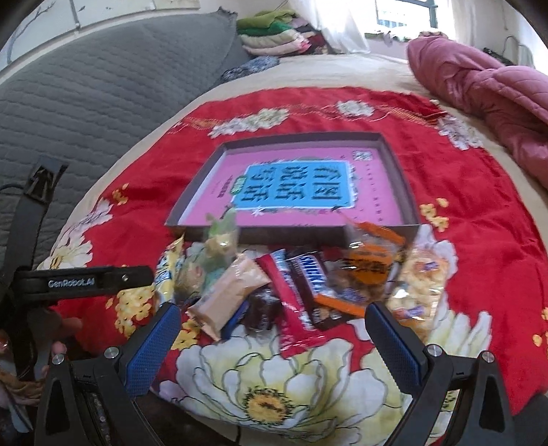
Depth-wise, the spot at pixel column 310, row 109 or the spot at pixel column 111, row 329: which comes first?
spot at pixel column 111, row 329
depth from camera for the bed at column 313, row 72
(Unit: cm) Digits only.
86.8
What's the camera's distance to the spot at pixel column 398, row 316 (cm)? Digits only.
14.3
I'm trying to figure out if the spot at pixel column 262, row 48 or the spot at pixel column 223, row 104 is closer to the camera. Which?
spot at pixel column 223, row 104
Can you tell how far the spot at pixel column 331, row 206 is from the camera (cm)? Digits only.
27.1
